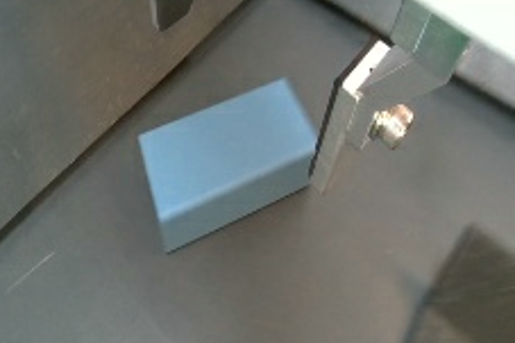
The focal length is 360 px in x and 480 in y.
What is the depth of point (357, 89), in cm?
10.9
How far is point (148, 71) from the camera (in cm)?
26.6
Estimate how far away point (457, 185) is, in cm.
23.6
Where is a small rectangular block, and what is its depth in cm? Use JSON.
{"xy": [216, 166], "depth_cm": 20.5}
